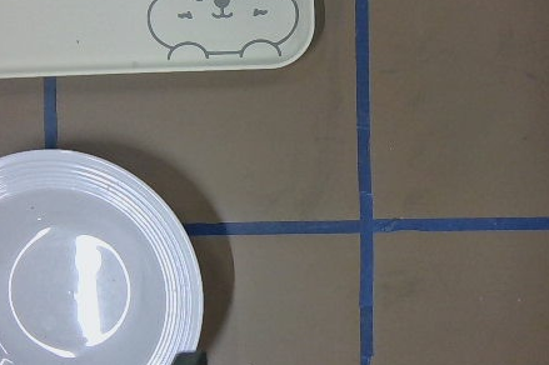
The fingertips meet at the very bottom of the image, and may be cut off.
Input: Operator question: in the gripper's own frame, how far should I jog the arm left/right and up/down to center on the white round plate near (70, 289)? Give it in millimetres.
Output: Left 220 mm, down 81 mm
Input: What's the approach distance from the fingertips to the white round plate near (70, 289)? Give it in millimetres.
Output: 282 mm
